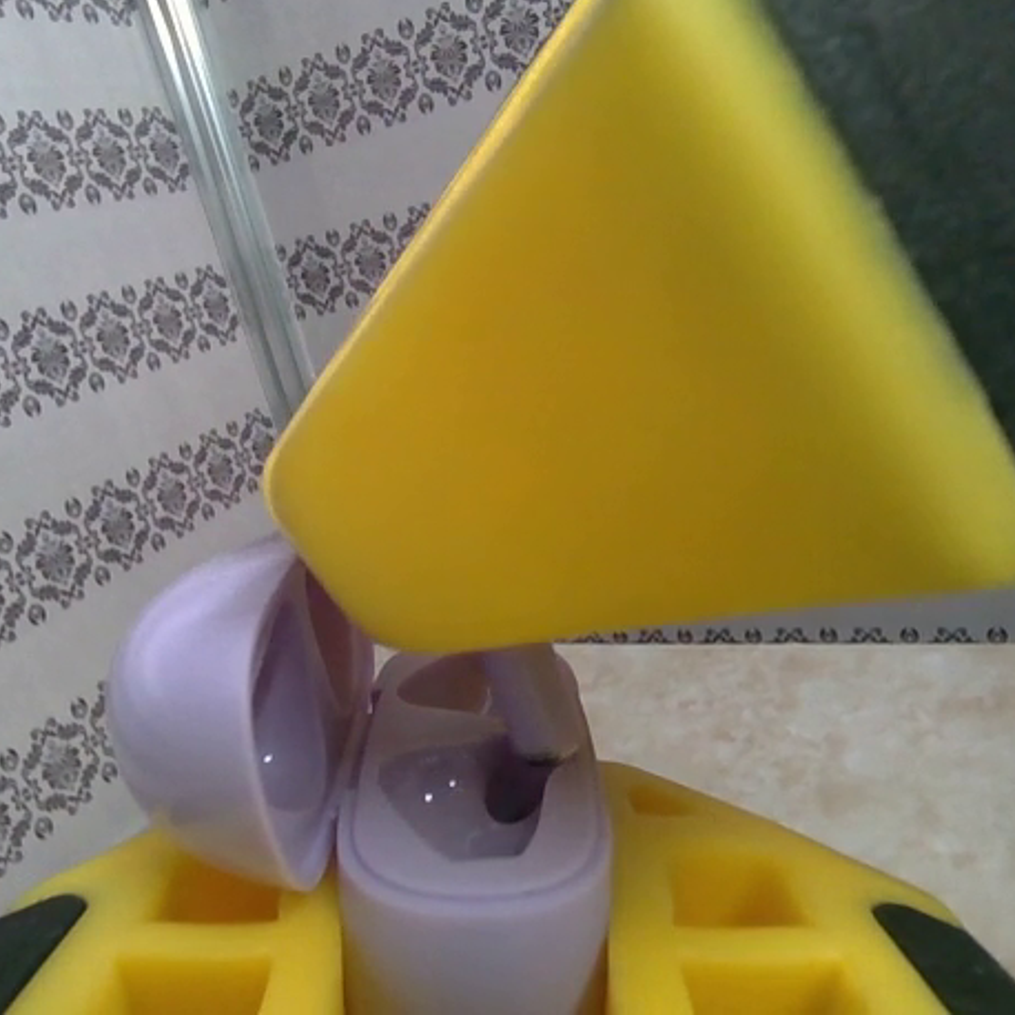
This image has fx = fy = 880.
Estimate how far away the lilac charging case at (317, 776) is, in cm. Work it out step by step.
Actual span ≈ 3.8 cm
Opposite edges: (109, 687), (608, 901)
Span in the image = √((608 − 109)² + (901 − 687)²) = 543 px
Distance from the camera = focal length × actual span / span in the image = 880 × 3.8 / 543 = 6.2 cm
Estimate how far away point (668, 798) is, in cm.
7.7
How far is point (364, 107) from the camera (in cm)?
70.4
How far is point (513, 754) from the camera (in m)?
0.074
